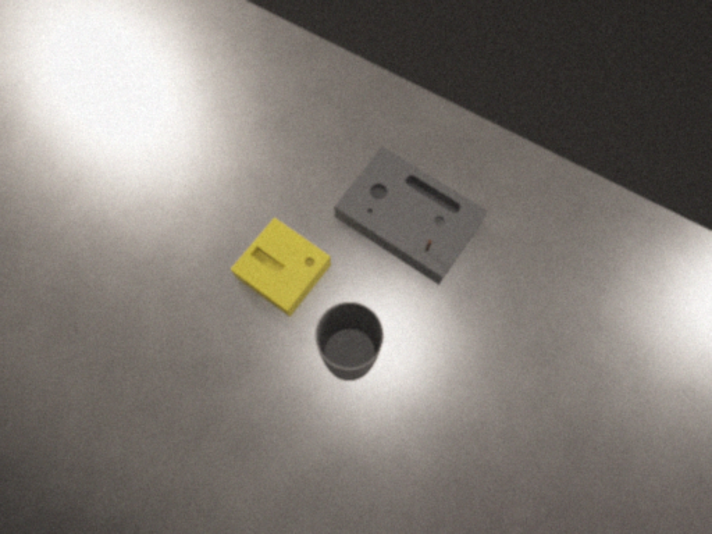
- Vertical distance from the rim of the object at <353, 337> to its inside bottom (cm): 12 centimetres
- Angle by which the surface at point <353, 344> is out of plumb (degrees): 90 degrees
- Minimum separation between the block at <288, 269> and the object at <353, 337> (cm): 6 centimetres
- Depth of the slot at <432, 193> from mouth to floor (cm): 2 centimetres
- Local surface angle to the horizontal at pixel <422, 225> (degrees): 0 degrees
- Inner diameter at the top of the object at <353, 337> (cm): 7 centimetres
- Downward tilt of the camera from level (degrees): 71 degrees
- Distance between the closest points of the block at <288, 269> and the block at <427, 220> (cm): 6 centimetres
